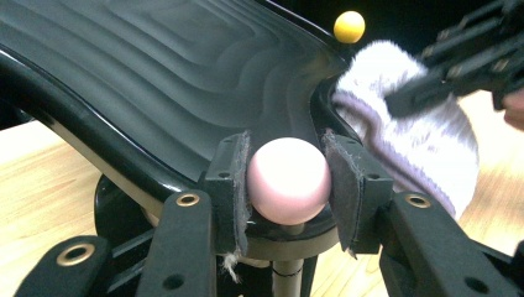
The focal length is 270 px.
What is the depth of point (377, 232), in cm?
7.5
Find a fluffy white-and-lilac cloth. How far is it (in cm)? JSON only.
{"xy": [413, 130], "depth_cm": 19.3}
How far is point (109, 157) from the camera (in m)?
0.128
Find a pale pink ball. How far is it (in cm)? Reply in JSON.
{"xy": [287, 180], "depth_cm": 8.9}
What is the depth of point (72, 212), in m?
0.260
